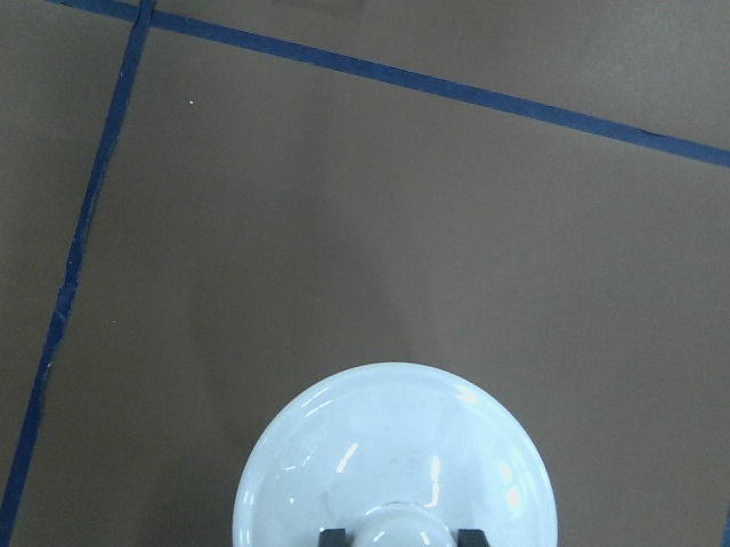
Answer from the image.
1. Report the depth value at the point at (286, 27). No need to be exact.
30 centimeters
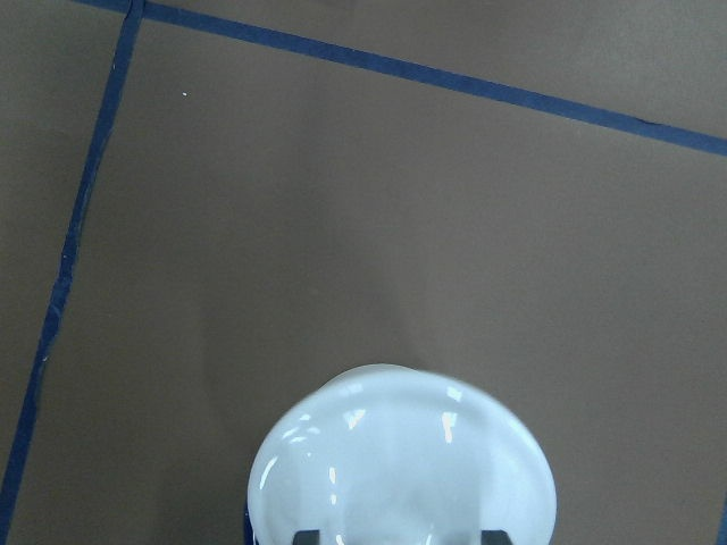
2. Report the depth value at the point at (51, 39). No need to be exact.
30 centimeters
